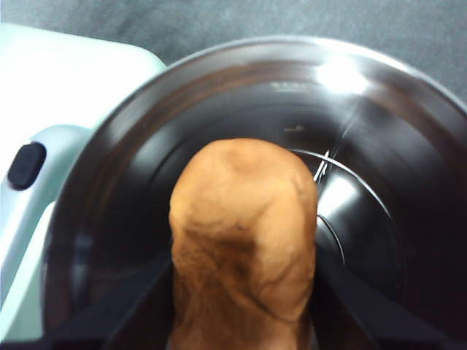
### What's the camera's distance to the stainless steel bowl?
11.2 cm

